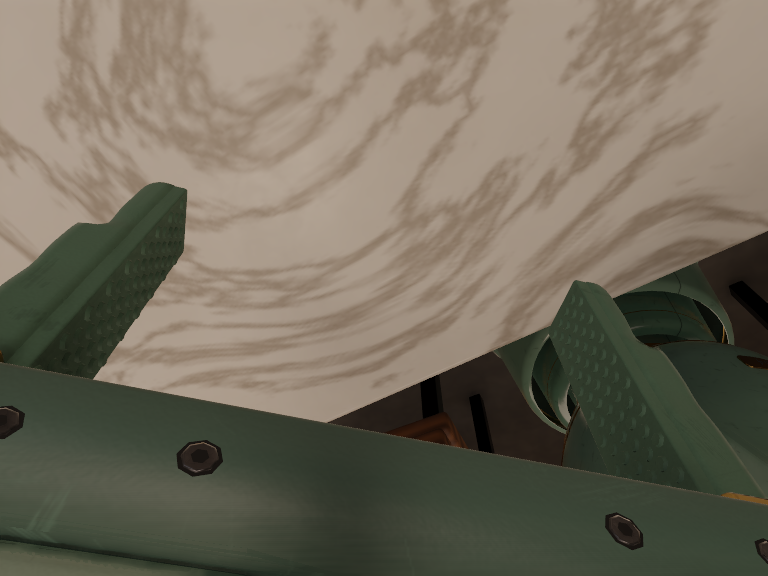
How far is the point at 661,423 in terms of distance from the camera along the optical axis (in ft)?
0.347

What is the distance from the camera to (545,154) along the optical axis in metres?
0.412

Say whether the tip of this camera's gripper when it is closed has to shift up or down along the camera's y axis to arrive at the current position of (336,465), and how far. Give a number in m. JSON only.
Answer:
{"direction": "down", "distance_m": 0.027}

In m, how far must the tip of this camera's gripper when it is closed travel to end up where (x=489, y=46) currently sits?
0.284

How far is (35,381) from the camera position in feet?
0.197

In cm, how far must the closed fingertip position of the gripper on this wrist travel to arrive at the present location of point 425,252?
30.8

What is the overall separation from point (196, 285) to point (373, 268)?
16.2cm

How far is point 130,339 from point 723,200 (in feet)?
1.780

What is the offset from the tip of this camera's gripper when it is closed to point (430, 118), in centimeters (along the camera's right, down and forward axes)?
(3.6, -12.1, 24.5)

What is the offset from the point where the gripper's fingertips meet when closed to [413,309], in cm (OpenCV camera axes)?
(2.8, 2.7, 33.7)

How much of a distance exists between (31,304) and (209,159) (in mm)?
353

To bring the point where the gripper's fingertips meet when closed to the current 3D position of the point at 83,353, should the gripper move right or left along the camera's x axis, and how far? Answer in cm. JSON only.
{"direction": "left", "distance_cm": 5.3}

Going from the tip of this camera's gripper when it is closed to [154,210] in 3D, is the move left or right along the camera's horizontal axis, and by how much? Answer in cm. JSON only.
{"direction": "left", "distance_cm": 5.4}

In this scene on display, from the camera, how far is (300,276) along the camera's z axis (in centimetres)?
47.2

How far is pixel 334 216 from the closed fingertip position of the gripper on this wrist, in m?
0.296

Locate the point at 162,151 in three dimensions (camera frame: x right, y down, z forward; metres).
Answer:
(-0.174, -0.107, 0.413)

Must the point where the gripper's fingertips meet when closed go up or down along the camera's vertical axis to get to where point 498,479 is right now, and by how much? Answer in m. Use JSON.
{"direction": "down", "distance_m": 0.030}

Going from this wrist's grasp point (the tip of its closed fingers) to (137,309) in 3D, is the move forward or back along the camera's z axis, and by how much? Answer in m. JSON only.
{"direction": "back", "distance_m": 0.033}

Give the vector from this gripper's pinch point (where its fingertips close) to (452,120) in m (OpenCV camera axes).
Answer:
(0.052, -0.120, 0.246)

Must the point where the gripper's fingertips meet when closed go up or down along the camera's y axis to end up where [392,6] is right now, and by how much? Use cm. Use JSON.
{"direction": "up", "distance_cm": 18.5}
